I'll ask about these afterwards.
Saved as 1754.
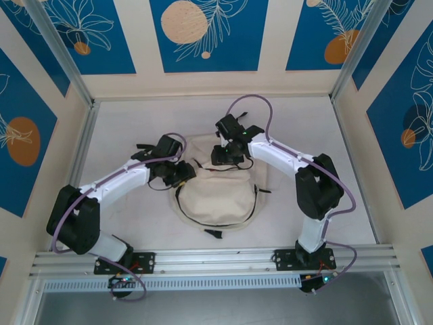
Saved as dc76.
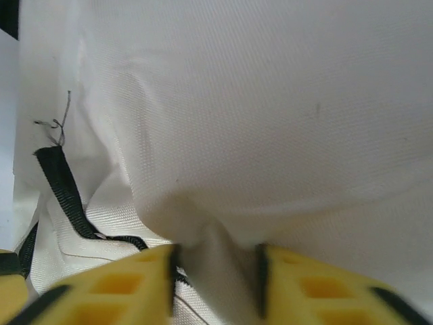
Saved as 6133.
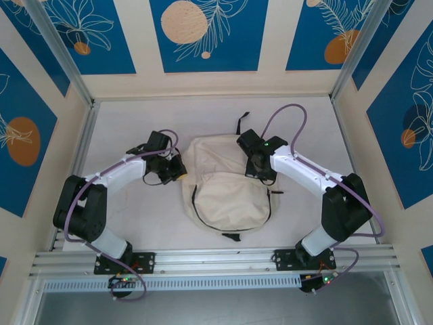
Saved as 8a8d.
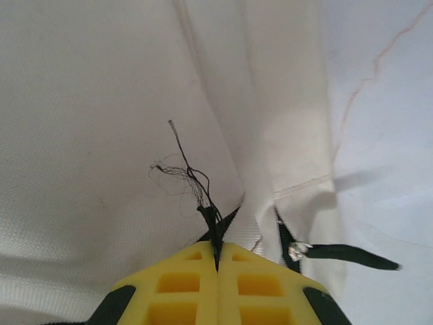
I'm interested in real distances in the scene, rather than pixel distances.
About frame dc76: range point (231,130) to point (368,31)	5.7 cm
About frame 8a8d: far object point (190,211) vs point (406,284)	point (406,284)
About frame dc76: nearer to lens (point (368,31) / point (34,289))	point (368,31)
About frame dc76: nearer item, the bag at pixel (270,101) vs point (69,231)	the bag at pixel (270,101)
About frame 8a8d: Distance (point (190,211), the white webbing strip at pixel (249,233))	3.9 cm
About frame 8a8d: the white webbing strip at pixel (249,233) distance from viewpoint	15.7 cm
